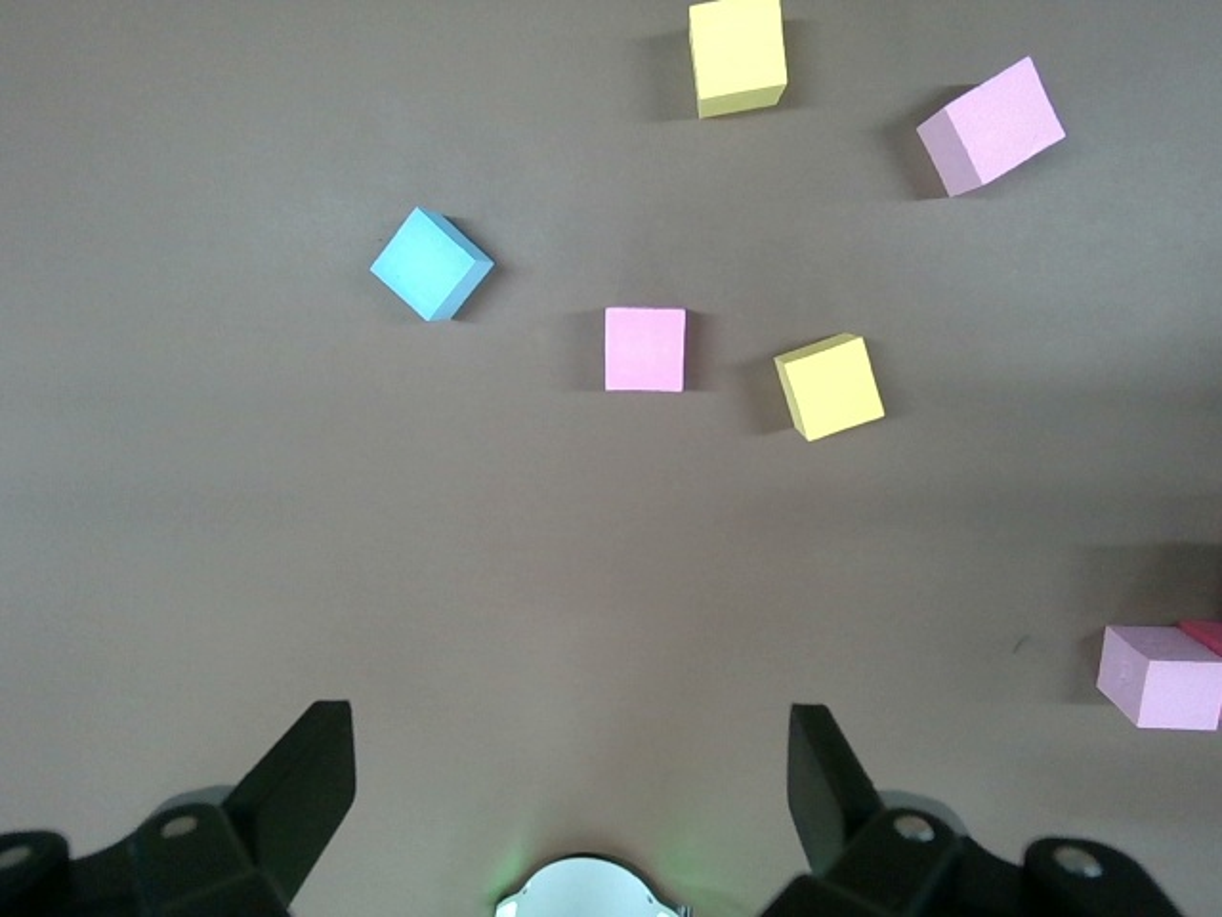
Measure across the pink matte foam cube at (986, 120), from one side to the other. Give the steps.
Physical size ~ 5.9 cm
Edges: (970, 93), (1014, 166)
Size in pixels = sqrt((1014 - 970)**2 + (166 - 93)**2) = 85 px
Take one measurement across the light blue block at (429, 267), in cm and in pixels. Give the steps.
Physical size ~ 6.5 cm
Edges: (404, 299), (458, 232)
Size in pixels = sqrt((458 - 404)**2 + (299 - 232)**2) = 86 px
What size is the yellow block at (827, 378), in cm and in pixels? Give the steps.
Physical size ~ 6.6 cm
Edges: (816, 344), (843, 428)
Size in pixels = sqrt((843 - 816)**2 + (428 - 344)**2) = 88 px
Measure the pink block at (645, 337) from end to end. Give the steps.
Physical size ~ 6.1 cm
Edges: (645, 308), (645, 390)
Size in pixels = 390 - 308 = 82 px
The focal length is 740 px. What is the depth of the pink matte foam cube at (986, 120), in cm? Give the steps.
Distance = focal length * physical size / size in pixels = 740 * 5.9 / 85 = 51.4 cm
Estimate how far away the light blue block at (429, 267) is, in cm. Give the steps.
Distance = focal length * physical size / size in pixels = 740 * 6.5 / 86 = 55.9 cm
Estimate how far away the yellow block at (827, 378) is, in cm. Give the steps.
Distance = focal length * physical size / size in pixels = 740 * 6.6 / 88 = 55.5 cm
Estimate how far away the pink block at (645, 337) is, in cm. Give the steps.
Distance = focal length * physical size / size in pixels = 740 * 6.1 / 82 = 55.0 cm
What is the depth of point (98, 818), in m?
0.780
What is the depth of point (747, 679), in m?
0.682
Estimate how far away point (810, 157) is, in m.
0.575
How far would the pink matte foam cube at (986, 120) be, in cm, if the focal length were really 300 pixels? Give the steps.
Distance = focal length * physical size / size in pixels = 300 * 5.9 / 85 = 20.8 cm
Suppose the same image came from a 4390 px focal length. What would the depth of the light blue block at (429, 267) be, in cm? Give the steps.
Distance = focal length * physical size / size in pixels = 4390 * 6.5 / 86 = 331.8 cm
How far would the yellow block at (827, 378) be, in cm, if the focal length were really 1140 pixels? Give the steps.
Distance = focal length * physical size / size in pixels = 1140 * 6.6 / 88 = 85.5 cm
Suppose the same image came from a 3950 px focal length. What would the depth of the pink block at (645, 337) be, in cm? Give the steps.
Distance = focal length * physical size / size in pixels = 3950 * 6.1 / 82 = 293.8 cm
